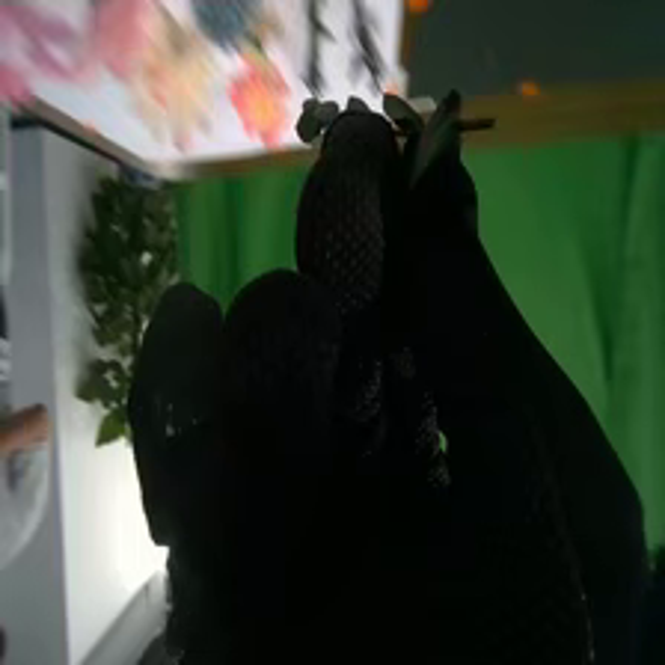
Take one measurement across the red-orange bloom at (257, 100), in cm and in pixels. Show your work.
Physical size ~ 4.9 cm
Edges: (233, 100), (289, 100)
Size in the image = 289 - 233 = 56 px
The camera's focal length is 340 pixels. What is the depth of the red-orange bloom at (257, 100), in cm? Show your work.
Depth = focal length * physical size / size in the image = 340 * 4.9 / 56 = 29.8 cm
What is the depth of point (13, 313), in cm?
232.5
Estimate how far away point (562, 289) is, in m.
1.094
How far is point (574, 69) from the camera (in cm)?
28.7
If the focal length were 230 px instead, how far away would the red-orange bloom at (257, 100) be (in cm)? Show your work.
Depth = focal length * physical size / size in the image = 230 * 4.9 / 56 = 20.1 cm
